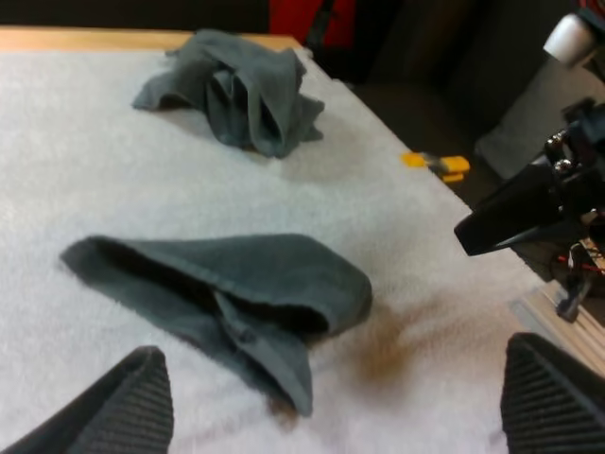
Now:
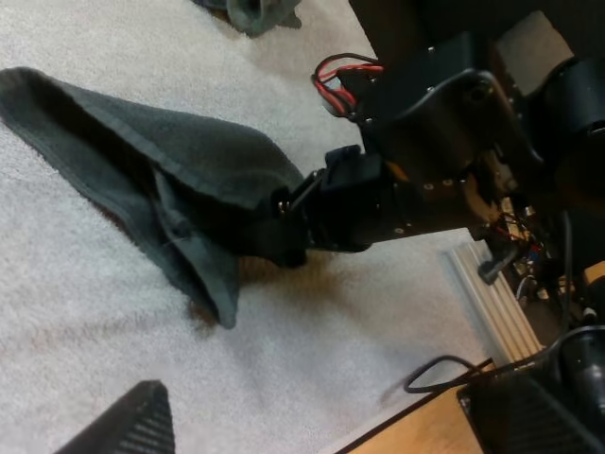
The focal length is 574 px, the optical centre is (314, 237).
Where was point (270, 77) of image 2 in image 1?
[304, 186]
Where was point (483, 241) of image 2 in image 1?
[554, 282]
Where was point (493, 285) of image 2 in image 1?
[577, 321]
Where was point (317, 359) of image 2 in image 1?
[406, 432]
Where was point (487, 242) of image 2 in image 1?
[560, 282]
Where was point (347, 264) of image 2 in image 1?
[415, 334]
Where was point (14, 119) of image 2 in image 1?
[93, 279]
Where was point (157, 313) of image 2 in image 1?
[241, 416]
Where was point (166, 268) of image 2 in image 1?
[242, 373]
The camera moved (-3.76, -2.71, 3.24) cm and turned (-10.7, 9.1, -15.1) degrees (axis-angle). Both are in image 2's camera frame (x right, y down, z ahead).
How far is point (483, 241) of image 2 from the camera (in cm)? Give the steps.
In image 1: (554, 282)
Lens distortion: small
Corrected for the turn = (554, 282) rotated by (10.7, -9.1, 15.1) degrees = (447, 222)
Parallax in x = 447 − 483 = -36 px
Pixels from centre = 447 − 314 = 133 px
Depth = (focal length × move right − pixels from centre × move ahead) ÷ parallax = (574 × (-3.76) − 133 × 3.24) ÷ (-36) = (-2158.24 − 430.92) ÷ (-36) = -2589.16 ÷ (-36) = 71.9 cm
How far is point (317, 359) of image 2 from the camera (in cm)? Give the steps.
In image 1: (406, 432)
Lens distortion: small
Corrected for the turn = (406, 432) rotated by (10.7, -9.1, 15.1) degrees = (275, 323)
Parallax in x = 275 − 317 = -42 px
Pixels from centre = 275 − 314 = -39 px
Depth = (focal length × move right − pixels from centre × move ahead) ÷ parallax = (574 × (-3.76) − (-39) × 3.24) ÷ (-42) = (-2158.24 − (-126.36)) ÷ (-42) = -2031.88 ÷ (-42) = 48.4 cm
